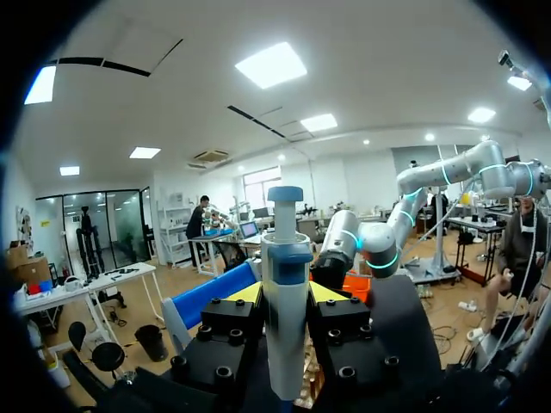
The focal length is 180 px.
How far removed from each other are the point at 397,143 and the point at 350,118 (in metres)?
2.204

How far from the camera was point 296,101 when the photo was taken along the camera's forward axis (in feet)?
7.530

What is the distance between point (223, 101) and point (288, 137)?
6.533 ft

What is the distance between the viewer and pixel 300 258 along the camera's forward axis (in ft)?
0.255

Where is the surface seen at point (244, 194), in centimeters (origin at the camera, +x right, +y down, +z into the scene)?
(-138.9, -75.5, 642.7)

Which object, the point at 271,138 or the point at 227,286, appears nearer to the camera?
the point at 227,286

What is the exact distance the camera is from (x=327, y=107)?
98.40 inches

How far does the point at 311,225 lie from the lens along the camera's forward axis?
4.218 metres

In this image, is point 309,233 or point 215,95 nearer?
point 215,95

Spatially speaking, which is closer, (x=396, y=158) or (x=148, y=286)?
(x=148, y=286)

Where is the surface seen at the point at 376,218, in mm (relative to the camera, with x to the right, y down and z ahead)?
(1844, 60, 3306)

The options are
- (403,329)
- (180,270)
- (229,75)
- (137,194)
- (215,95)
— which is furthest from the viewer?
(137,194)

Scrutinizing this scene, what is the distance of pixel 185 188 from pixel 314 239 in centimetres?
393.0

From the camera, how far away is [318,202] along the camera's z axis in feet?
18.126

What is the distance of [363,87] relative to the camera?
73.92 inches

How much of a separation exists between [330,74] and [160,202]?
472.1cm

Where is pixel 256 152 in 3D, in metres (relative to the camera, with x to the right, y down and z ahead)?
(-0.707, -1.601, 4.463)

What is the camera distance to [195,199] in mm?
4981

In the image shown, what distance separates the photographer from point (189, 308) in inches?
11.59

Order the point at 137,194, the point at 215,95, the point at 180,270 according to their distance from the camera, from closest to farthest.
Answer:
the point at 215,95 < the point at 180,270 < the point at 137,194

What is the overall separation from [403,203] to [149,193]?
5.584m

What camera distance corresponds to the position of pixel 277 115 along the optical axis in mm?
2691

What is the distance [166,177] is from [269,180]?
3.250 metres
